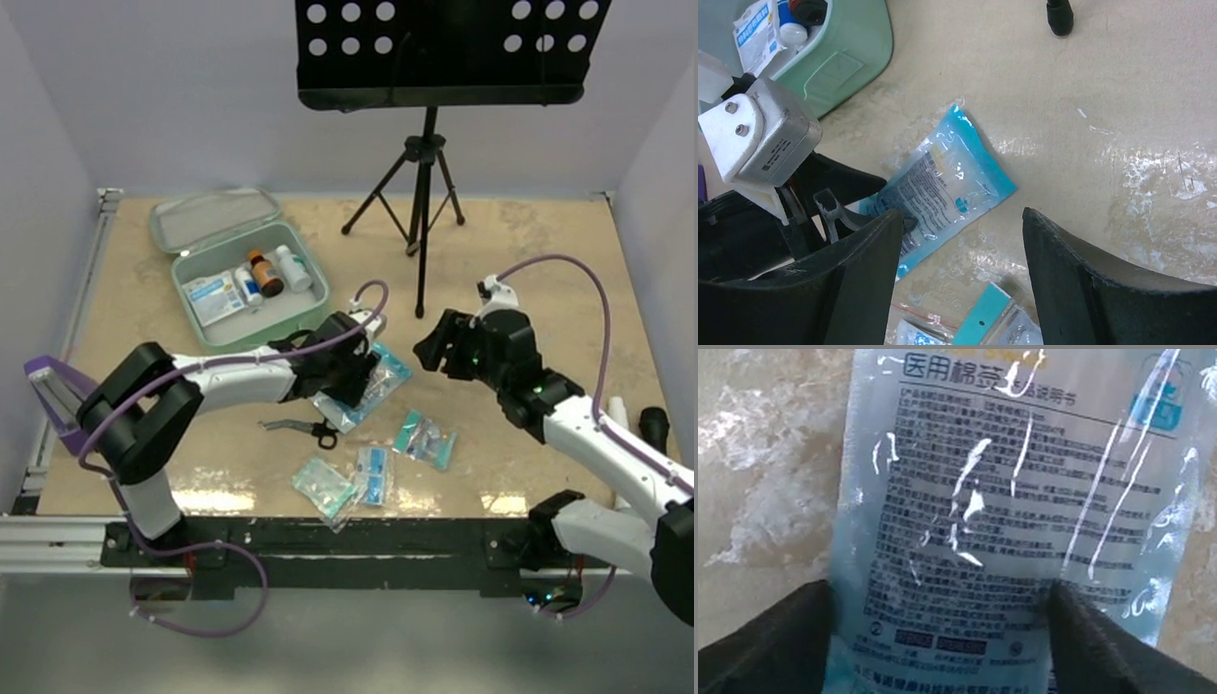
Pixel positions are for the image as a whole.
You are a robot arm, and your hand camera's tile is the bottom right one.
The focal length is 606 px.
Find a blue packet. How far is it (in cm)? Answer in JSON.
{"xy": [1041, 431], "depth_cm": 13.9}
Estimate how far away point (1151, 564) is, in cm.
15.7
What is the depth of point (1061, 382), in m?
0.140
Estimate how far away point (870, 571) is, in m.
0.141
